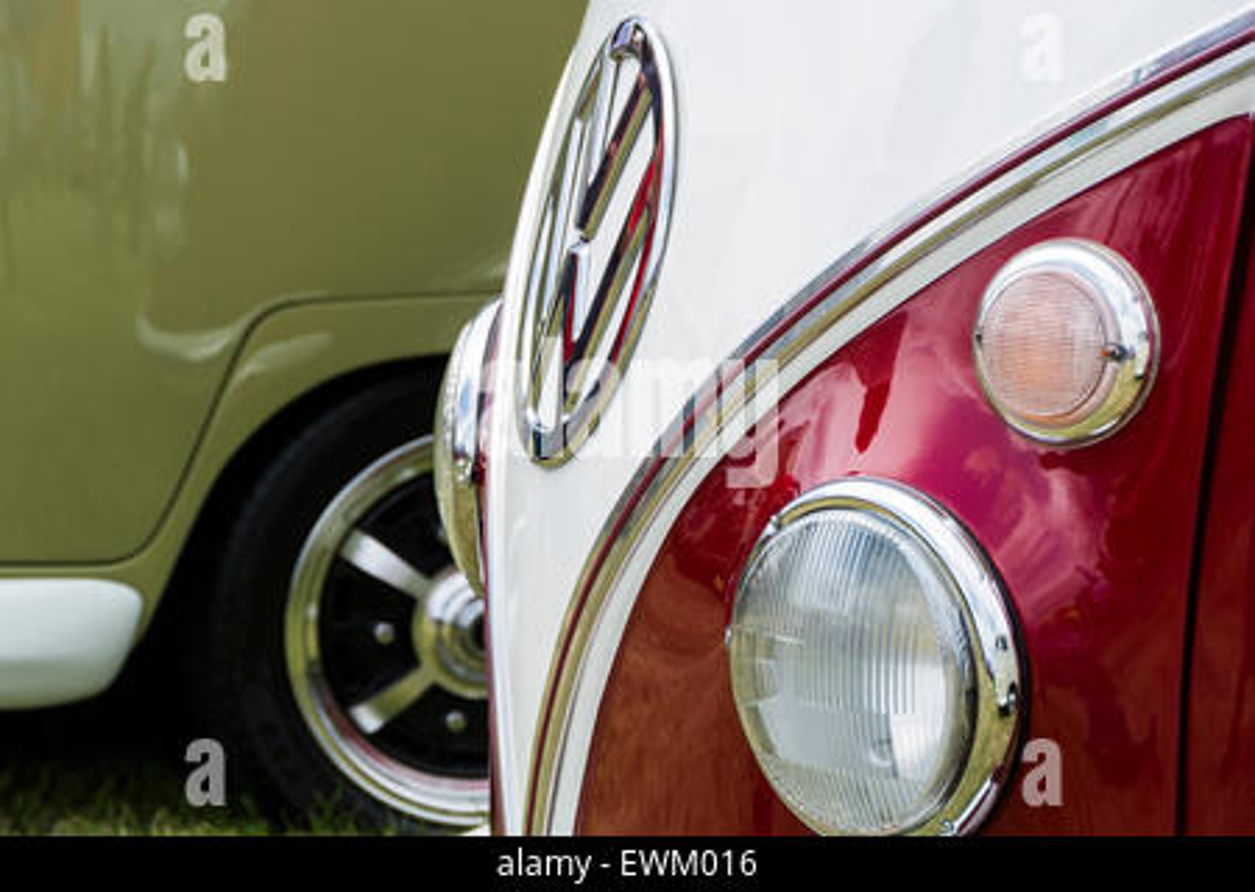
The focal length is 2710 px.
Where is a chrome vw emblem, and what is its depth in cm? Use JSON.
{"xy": [598, 243], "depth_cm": 199.3}
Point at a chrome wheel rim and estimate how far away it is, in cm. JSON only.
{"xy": [391, 648], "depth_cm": 292.7}
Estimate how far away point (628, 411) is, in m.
1.90
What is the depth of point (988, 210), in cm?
173.7
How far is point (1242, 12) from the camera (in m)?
1.67
